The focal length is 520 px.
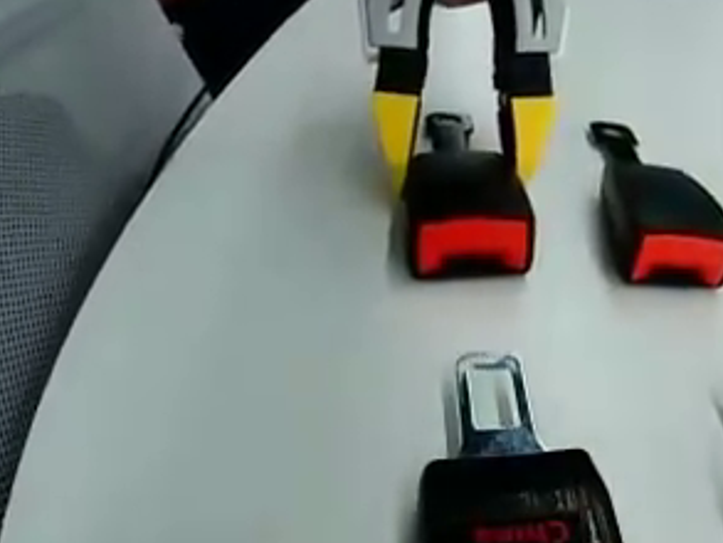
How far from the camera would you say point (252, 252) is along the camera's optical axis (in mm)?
252

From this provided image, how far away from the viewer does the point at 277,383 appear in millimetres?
189

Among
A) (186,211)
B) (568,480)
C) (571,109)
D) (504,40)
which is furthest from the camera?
(571,109)

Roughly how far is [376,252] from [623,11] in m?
0.676

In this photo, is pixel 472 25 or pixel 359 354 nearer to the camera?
pixel 359 354

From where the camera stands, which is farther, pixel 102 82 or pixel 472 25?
pixel 472 25

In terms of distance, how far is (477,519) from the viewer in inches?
4.47

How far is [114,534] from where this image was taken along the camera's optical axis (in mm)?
148

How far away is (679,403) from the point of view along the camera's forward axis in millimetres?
158

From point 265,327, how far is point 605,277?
5.83 inches

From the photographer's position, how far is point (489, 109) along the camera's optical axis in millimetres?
360

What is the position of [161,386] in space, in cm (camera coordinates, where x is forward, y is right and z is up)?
(19.5, -8.1, -4.1)

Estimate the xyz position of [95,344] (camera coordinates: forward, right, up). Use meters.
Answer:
(0.218, -0.125, -0.027)

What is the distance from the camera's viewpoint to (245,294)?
9.01 inches

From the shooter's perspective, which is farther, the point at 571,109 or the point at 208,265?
the point at 571,109

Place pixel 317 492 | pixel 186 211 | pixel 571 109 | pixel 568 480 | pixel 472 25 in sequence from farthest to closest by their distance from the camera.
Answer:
1. pixel 472 25
2. pixel 571 109
3. pixel 186 211
4. pixel 317 492
5. pixel 568 480

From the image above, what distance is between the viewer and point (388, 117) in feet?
0.776

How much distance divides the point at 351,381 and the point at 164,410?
0.243ft

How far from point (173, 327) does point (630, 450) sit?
0.618 feet

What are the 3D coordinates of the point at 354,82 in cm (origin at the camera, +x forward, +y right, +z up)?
(42.8, -1.3, 16.0)

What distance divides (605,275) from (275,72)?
0.377 metres

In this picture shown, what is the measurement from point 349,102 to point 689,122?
0.880 ft

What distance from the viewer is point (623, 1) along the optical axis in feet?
2.338
